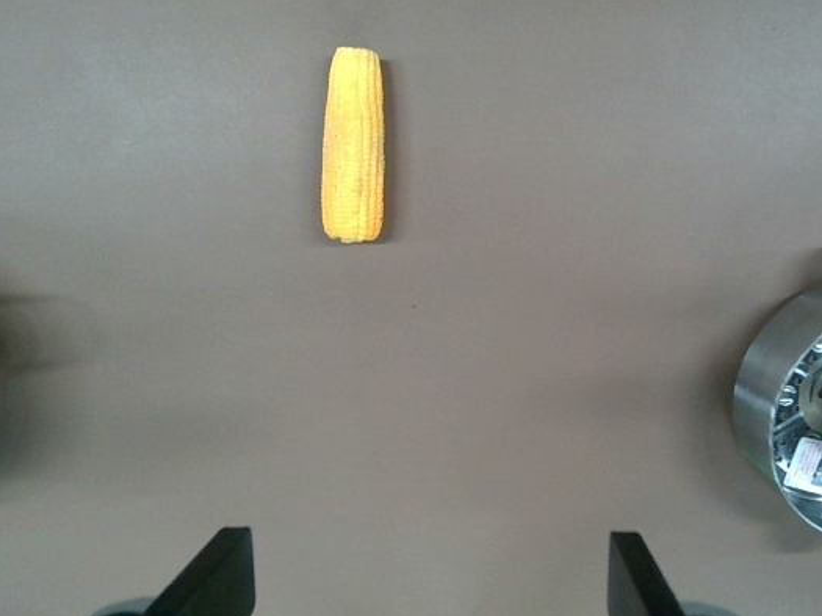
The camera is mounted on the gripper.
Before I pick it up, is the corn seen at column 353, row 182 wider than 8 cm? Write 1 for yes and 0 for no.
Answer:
0
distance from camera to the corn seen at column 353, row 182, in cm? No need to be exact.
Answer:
49 cm, roughly.
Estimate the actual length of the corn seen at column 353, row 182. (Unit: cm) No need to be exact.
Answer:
15 cm, roughly.
